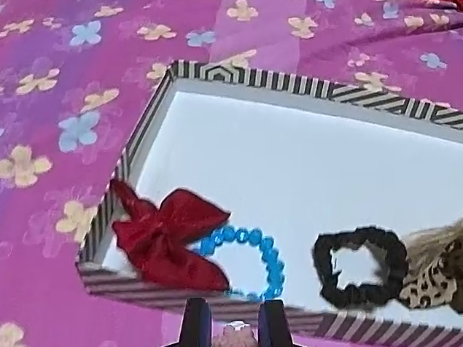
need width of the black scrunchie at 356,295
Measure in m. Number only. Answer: 0.059
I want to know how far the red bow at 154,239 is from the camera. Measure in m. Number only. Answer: 0.254
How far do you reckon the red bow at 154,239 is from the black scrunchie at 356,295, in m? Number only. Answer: 0.127
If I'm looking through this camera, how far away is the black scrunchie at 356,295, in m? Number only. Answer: 0.268
